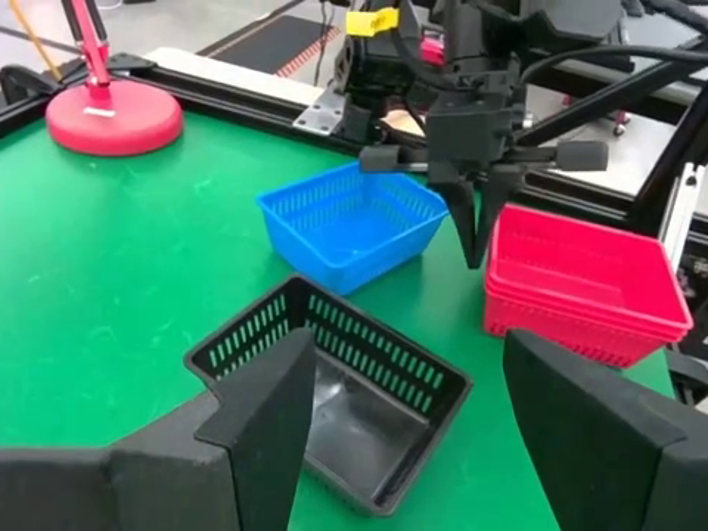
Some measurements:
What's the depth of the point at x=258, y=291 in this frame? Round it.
It's roughly 42 cm from the lens.

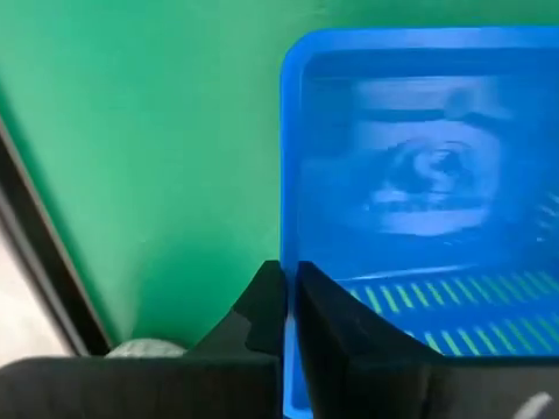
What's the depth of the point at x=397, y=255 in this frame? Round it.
It's roughly 19 cm from the lens.

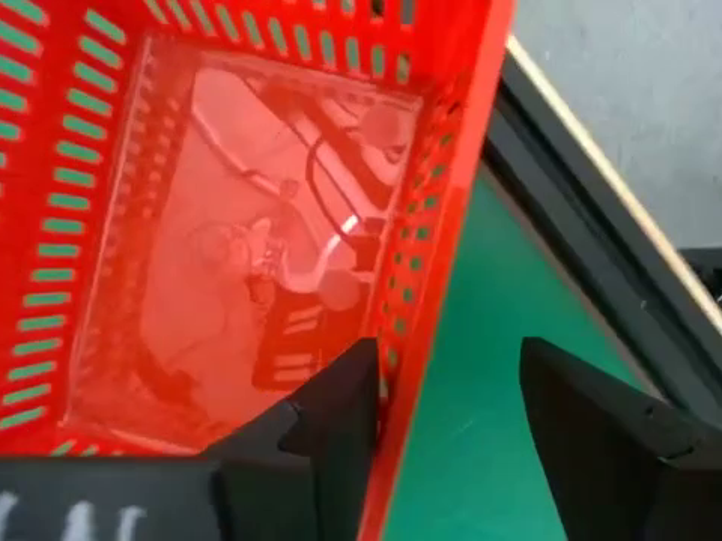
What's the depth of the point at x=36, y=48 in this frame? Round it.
It's roughly 13 cm from the lens.

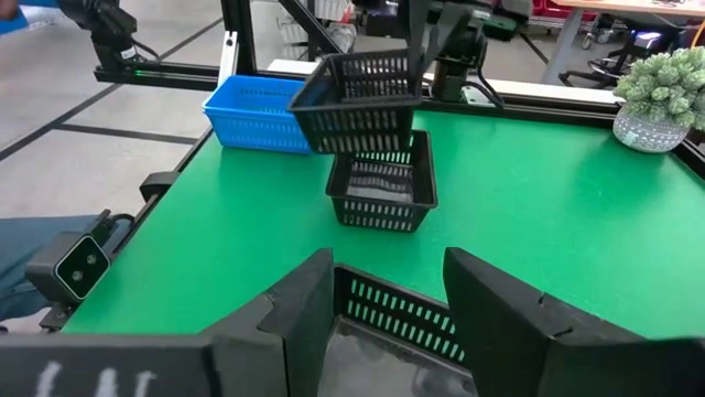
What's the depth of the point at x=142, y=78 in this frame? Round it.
It's roughly 64 cm from the lens.

